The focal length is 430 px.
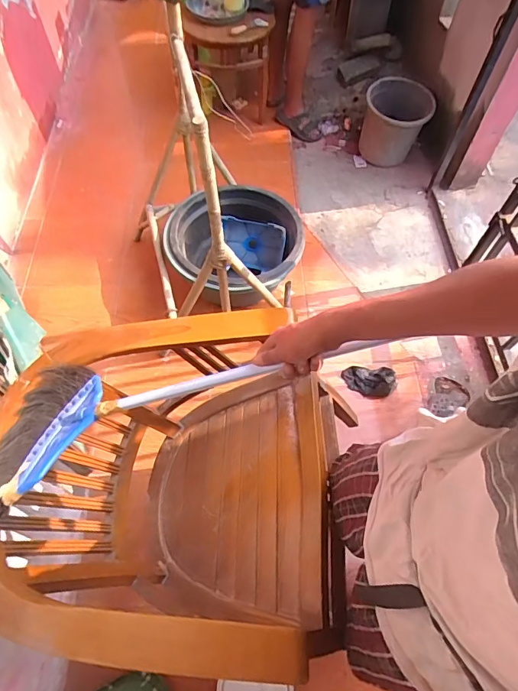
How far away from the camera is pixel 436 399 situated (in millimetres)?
1732

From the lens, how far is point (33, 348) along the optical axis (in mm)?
1236

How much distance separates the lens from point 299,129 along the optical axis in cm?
265.6

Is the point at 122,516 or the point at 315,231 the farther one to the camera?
the point at 315,231

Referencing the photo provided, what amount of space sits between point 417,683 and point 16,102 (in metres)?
2.812

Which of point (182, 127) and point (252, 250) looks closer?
point (182, 127)

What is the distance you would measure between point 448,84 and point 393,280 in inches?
42.02

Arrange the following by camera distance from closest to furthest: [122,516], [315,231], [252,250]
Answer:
[122,516] < [252,250] < [315,231]

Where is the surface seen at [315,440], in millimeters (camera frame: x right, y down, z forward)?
(135, 226, 1021)

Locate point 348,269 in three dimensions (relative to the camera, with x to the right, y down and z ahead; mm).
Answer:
(427, -365, 2060)

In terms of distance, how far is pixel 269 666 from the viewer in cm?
59.5

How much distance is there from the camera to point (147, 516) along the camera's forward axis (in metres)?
1.342

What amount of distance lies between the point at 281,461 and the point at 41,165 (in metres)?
2.241

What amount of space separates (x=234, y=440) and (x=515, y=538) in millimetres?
796

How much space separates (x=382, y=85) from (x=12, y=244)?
2069 millimetres

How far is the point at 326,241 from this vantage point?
2167 millimetres

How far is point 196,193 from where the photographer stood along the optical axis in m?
1.943

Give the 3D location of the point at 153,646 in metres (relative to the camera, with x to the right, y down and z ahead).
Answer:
(-0.152, 0.434, 0.619)

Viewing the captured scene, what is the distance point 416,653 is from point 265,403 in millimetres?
641

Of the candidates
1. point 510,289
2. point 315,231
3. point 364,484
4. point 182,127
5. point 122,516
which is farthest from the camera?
point 315,231

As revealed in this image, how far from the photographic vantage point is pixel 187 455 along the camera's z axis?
1.114 metres

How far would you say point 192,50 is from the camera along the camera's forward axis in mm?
2394

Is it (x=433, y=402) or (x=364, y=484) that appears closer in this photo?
(x=364, y=484)
